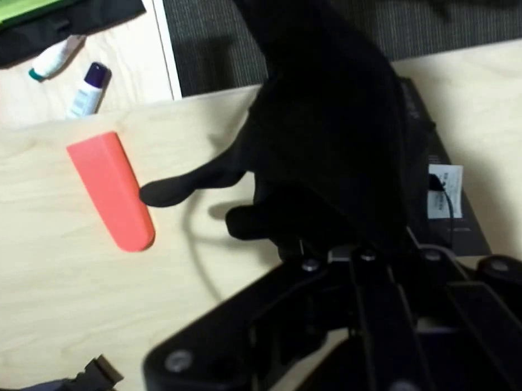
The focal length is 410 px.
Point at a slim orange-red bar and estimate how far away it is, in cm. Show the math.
Location: (112, 191)
Opposite edges: (90, 138), (140, 251)
Span in pixels = √((140 − 90)² + (251 − 138)²) = 124 px
Actual span ≈ 10.7 cm
Distance from the camera = focal length × actual span ÷ span in pixels = 410 × 10.7 ÷ 124 = 35.4 cm
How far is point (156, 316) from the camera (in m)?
0.41
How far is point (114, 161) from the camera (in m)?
0.35
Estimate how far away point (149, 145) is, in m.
0.36
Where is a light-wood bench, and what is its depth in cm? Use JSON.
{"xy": [20, 289], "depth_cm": 40.6}
